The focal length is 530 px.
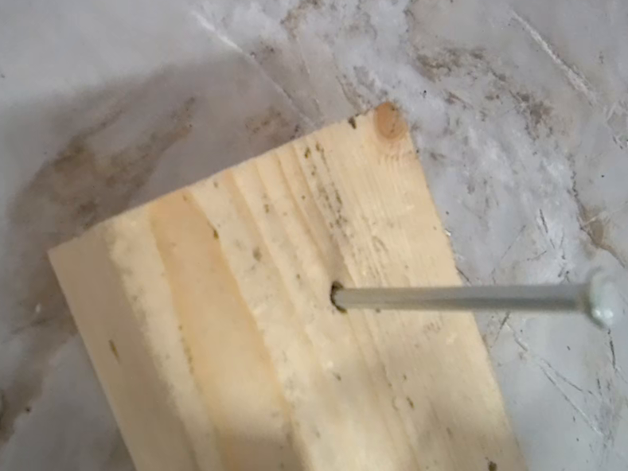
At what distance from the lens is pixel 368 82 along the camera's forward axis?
180 mm

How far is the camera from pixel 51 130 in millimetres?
111

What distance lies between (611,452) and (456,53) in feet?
0.547

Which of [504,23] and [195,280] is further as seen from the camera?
[504,23]

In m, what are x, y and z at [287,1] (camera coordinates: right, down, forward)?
(-0.009, -0.066, 0.161)

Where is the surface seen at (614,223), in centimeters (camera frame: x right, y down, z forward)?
(13.5, -0.5, 27.6)

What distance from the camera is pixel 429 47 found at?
20.3cm

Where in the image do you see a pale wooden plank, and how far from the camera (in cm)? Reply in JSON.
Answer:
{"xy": [295, 360], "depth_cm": 9.9}

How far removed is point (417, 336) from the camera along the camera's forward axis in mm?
121

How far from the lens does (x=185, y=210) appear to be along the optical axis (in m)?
0.087

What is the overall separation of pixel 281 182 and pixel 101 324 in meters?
0.042

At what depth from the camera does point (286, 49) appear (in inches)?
6.23

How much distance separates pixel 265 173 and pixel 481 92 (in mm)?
147

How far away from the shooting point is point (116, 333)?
0.296 ft

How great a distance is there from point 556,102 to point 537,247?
0.067m

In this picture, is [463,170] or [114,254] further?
[463,170]

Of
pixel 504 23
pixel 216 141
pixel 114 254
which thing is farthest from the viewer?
pixel 504 23

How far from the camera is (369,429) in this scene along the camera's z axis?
0.357 feet
